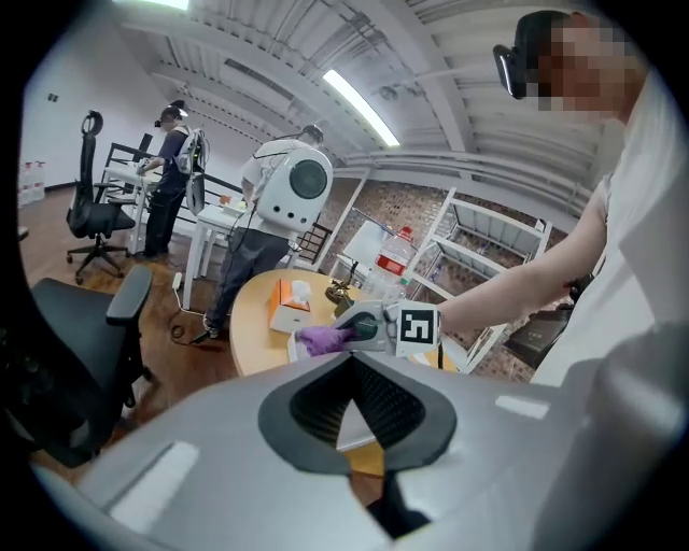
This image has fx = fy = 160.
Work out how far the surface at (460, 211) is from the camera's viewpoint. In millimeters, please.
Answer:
The camera is 1463 millimeters from the surface at (460, 211).
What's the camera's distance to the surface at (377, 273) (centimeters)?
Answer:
Close to 52.7 centimeters.
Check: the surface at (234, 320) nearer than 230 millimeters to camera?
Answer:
Nope
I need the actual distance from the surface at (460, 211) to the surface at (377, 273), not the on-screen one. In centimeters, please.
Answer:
It comes to 158.8 centimeters.
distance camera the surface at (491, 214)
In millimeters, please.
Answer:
Its depth is about 1097 millimeters.
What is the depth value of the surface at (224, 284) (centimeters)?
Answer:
Somewhere near 80.0 centimeters.
